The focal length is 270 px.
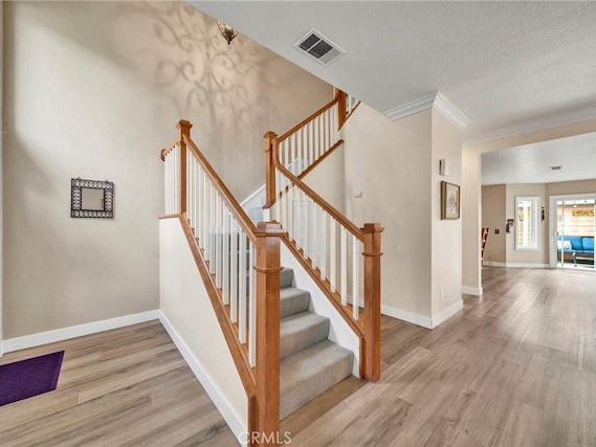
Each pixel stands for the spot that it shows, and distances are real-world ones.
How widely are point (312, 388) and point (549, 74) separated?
3576 mm

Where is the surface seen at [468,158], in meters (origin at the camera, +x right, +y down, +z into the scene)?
(2.97, -1.14, 4.84)

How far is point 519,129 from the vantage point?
4.13 metres

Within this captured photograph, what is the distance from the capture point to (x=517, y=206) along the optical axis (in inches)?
320

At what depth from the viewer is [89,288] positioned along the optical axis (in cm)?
285

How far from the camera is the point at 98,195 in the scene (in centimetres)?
290

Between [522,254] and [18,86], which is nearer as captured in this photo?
[18,86]

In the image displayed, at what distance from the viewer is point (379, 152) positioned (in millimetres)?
3648

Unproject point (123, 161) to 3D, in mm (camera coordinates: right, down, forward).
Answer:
(-2109, -742, 3076)

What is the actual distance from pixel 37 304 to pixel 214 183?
93.9 inches

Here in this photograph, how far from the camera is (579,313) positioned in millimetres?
3854

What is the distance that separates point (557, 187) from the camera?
7838mm

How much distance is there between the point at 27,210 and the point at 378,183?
13.1 ft

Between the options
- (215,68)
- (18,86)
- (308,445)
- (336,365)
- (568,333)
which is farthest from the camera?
(215,68)

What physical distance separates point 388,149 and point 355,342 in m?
2.47

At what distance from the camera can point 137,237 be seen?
3171 millimetres

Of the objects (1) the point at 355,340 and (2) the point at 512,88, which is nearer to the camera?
(1) the point at 355,340

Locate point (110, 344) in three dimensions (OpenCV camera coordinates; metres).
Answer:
(-1.92, 1.24, 2.61)

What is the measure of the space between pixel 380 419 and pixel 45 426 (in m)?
2.10

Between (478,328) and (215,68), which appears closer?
(478,328)

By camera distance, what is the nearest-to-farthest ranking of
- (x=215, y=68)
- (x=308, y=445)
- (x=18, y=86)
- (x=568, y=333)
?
(x=308, y=445) < (x=18, y=86) < (x=568, y=333) < (x=215, y=68)

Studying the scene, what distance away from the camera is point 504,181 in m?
7.73

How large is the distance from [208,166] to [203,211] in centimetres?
39
